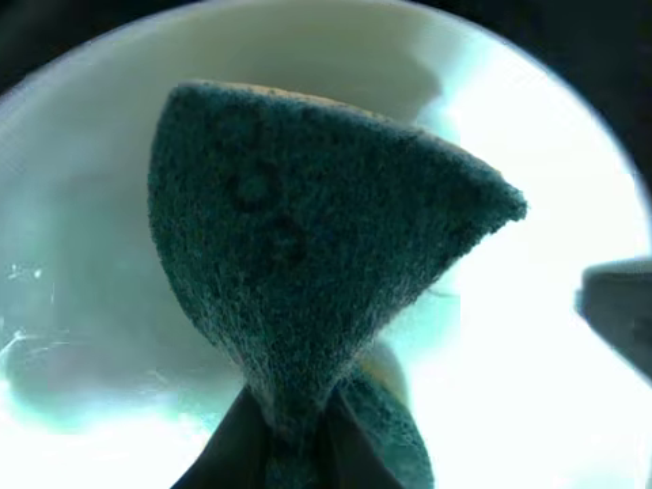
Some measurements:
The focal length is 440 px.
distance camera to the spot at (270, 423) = 8 cm
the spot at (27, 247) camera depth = 10 cm
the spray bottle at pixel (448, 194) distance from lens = spray bottle not visible
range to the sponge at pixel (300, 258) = 7 cm
